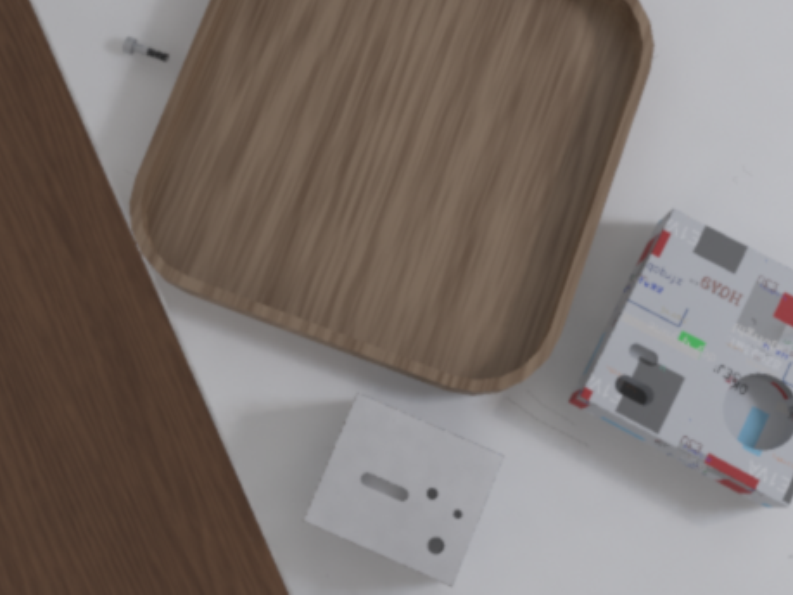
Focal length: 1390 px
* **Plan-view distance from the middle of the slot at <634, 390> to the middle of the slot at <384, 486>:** 13.3 cm
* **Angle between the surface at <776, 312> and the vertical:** 90°
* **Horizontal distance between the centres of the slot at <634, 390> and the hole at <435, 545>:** 12.5 cm
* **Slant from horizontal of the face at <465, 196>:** 0°
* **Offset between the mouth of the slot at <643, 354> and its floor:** 0.6 cm
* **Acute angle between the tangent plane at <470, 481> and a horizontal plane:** 0°
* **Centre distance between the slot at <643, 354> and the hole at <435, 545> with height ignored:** 14.0 cm
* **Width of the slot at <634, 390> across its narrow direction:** 1.0 cm
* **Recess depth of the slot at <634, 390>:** 1.8 cm
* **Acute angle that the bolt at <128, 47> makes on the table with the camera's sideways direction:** 19°
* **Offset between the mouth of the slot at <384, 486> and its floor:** 0.9 cm
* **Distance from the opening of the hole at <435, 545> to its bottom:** 1.4 cm
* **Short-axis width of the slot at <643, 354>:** 0.8 cm
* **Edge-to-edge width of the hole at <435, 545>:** 0.8 cm
